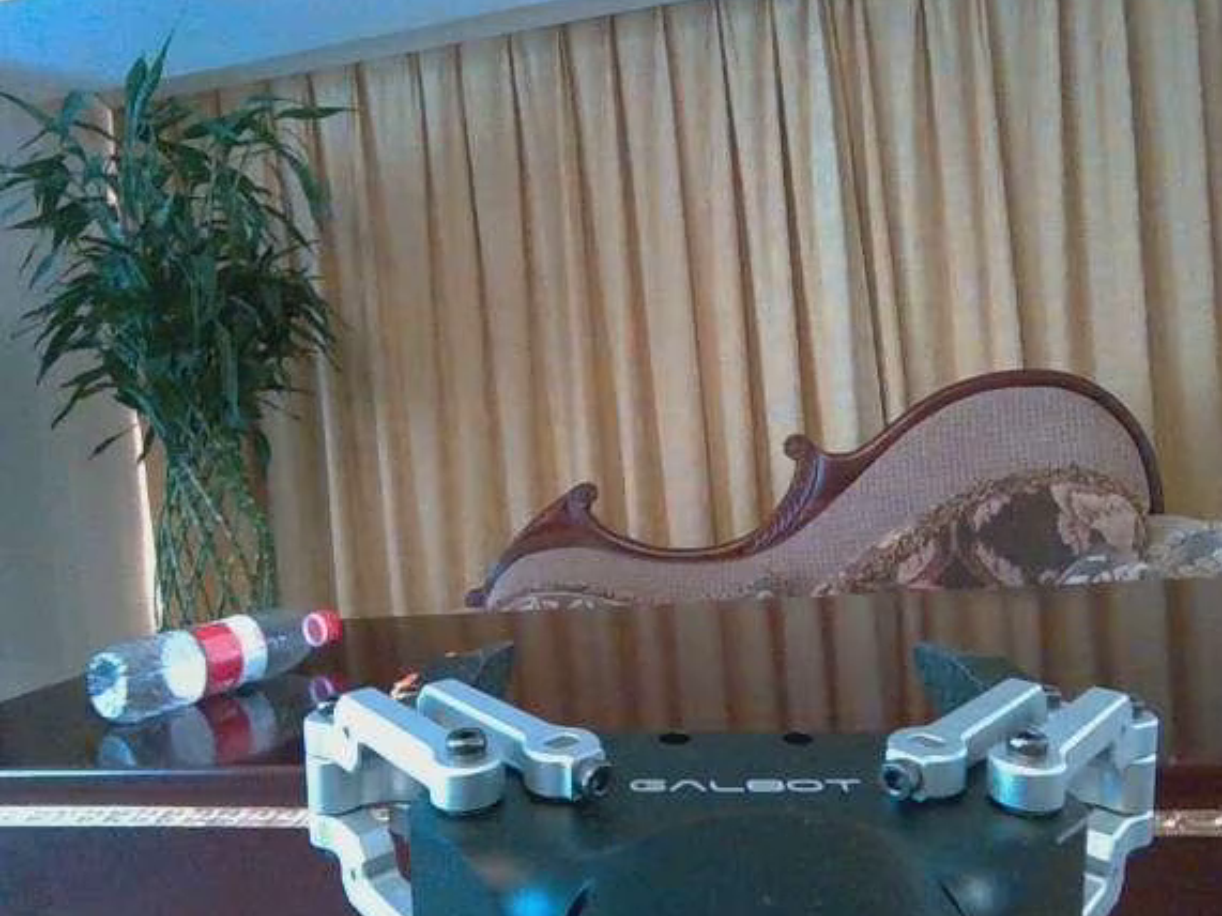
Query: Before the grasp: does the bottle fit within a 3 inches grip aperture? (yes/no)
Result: Yes.
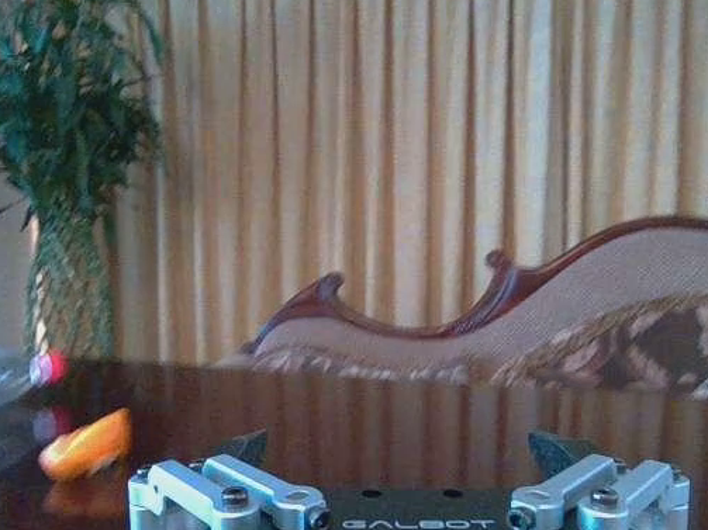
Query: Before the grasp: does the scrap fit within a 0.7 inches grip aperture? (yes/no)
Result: No.
